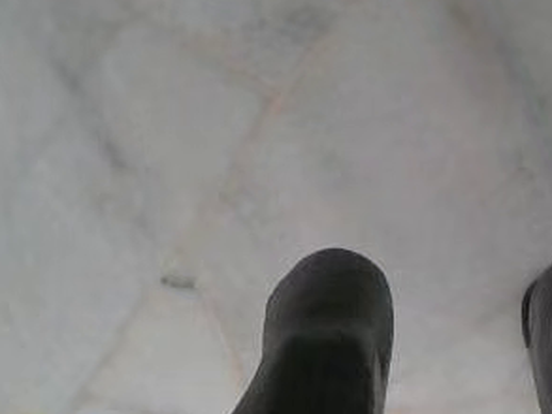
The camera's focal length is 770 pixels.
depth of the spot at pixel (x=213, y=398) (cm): 66.1
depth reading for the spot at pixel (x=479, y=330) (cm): 59.7
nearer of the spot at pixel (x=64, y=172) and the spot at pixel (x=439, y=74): spot at pixel (x=439, y=74)
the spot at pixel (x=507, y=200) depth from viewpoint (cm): 59.1
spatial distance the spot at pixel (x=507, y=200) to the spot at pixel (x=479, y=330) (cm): 10.7
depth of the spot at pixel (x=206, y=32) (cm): 66.4
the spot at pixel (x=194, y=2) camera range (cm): 66.7
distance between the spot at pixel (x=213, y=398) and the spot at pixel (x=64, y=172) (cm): 23.3
